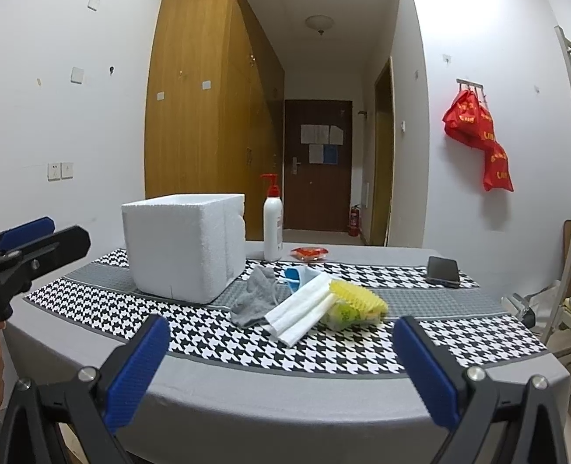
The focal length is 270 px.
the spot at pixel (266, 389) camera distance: 0.24 metres
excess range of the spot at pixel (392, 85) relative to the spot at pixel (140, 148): 0.34 metres
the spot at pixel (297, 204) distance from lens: 4.20 metres
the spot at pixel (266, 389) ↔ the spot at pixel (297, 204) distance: 4.01 metres
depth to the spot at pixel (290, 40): 2.65 metres
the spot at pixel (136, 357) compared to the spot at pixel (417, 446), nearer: the spot at pixel (136, 357)
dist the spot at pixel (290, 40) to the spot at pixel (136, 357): 3.51 metres
